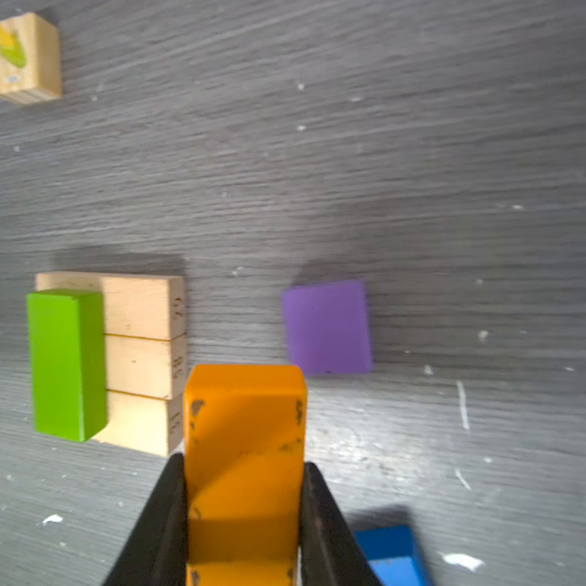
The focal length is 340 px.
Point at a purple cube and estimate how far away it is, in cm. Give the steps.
Pixel: (324, 311)
Edges: (322, 284), (331, 373)
Apparent span = sqrt((331 - 322)^2 + (373 - 284)^2) = 89 px
Physical span ≈ 3.0 cm
Distance = focal length * physical span / apparent span = 340 * 3.0 / 89 = 11.5 cm
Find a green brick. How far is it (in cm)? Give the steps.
Pixel: (65, 311)
Edges: (64, 289), (72, 440)
Apparent span = sqrt((72 - 64)^2 + (440 - 289)^2) = 151 px
Physical span ≈ 6.2 cm
Distance = focal length * physical span / apparent span = 340 * 6.2 / 151 = 14.0 cm
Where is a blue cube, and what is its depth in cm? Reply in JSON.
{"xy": [389, 548], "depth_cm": 12.8}
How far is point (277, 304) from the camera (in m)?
0.14
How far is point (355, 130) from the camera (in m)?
0.13
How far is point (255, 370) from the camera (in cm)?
8.1
